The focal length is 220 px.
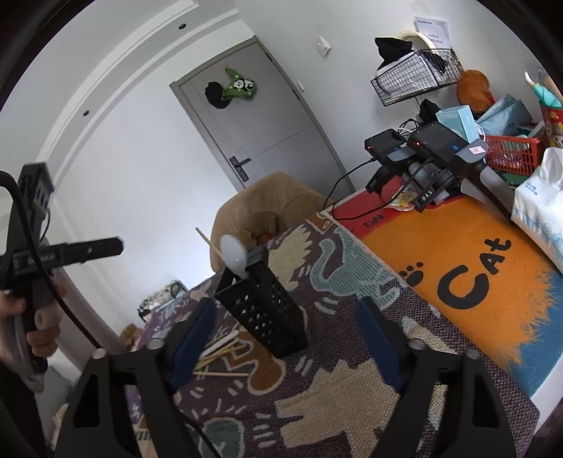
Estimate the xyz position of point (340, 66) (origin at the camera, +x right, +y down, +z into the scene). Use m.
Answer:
(0.263, -0.833, 0.751)

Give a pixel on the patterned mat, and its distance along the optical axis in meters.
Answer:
(345, 404), 0.152 meters

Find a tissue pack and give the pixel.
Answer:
(538,200)

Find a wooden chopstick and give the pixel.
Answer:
(210, 244)

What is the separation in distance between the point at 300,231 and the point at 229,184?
134.3cm

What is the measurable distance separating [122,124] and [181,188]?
3.096ft

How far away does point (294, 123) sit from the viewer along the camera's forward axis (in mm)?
1591

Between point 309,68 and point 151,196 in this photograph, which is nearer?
point 309,68

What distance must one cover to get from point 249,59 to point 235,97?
0.396m

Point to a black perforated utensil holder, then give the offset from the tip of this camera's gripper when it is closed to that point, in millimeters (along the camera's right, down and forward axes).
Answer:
[267,310], offset (-20, 34, 90)

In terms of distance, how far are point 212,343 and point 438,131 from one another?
528 millimetres

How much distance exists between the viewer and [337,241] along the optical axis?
41.1cm

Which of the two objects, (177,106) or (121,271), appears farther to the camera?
(121,271)

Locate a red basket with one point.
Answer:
(510, 151)

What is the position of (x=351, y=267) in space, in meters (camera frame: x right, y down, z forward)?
(0.101, 0.038, 0.322)

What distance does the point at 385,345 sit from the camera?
0.072 meters

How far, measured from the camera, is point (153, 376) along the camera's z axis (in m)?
0.051

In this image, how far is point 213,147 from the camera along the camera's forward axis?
159.2cm

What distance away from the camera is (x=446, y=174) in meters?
0.231

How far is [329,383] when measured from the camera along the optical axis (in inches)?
7.14

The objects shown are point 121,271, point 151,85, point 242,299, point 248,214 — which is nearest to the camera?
point 242,299

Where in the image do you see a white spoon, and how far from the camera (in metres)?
(232, 257), 0.261 metres

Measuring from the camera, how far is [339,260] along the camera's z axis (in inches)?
14.07
